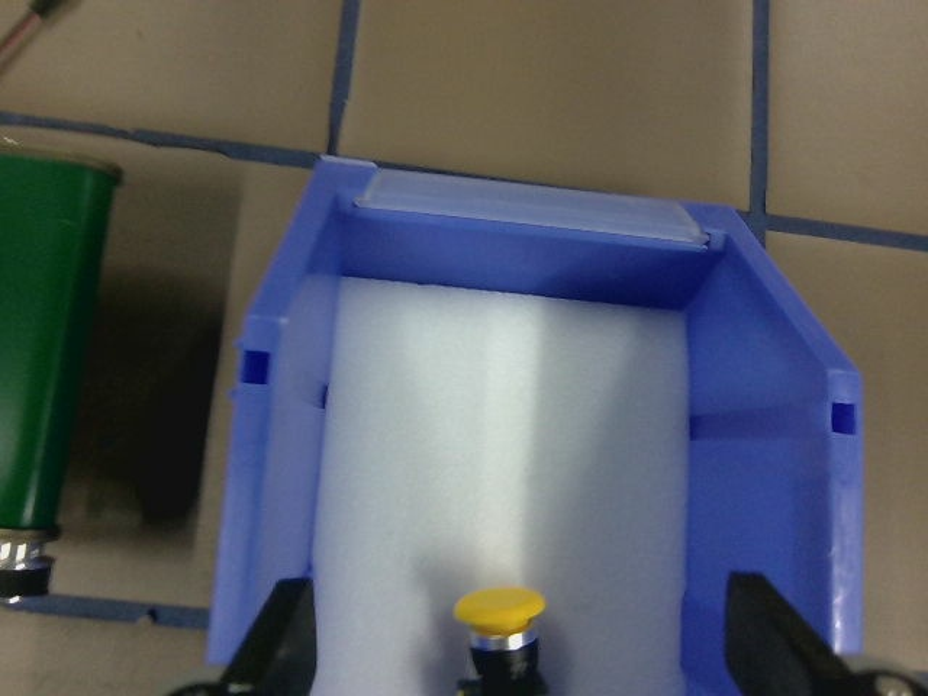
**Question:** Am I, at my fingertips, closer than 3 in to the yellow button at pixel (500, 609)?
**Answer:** Nope.

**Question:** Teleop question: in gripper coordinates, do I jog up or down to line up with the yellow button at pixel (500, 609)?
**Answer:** Down.

